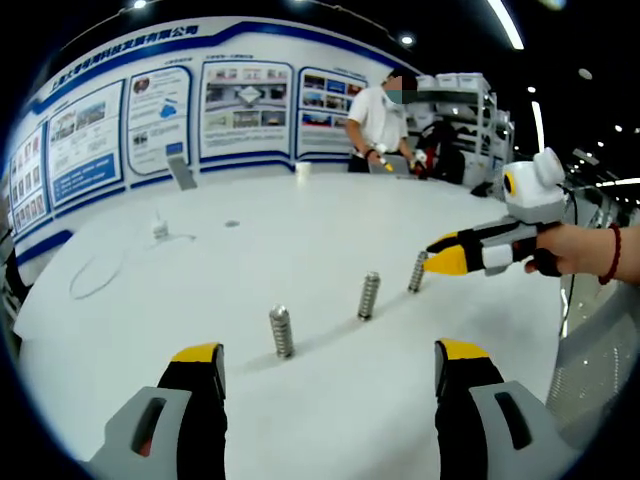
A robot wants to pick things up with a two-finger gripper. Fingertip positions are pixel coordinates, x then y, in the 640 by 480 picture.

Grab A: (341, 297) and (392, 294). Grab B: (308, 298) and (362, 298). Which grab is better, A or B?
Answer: A

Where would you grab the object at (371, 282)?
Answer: [[346, 298], [389, 297]]

